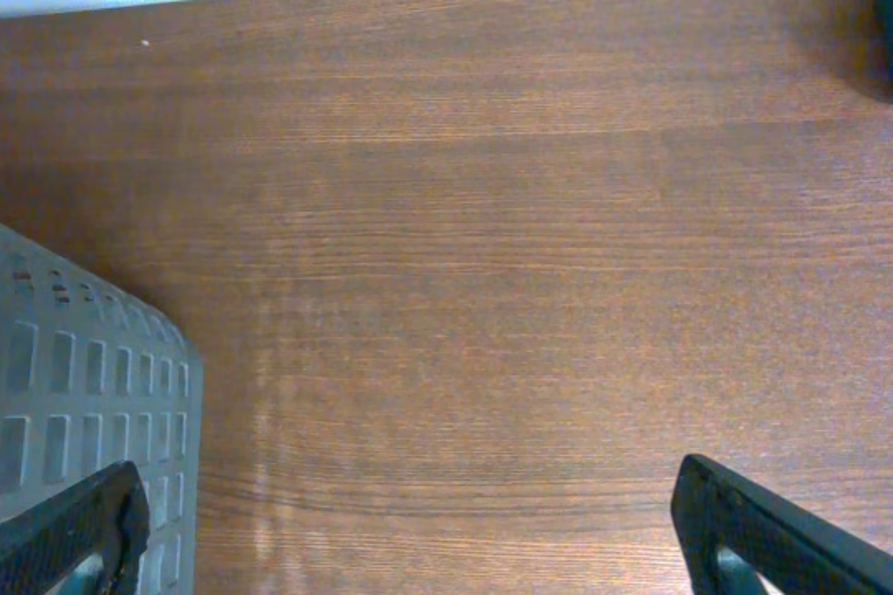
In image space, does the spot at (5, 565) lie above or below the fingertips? below
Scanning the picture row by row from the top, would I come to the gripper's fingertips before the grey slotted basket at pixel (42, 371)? no
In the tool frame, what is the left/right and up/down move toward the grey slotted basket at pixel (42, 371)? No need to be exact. 152 mm left and 51 mm down
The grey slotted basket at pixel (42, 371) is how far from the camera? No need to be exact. roughly 218 mm
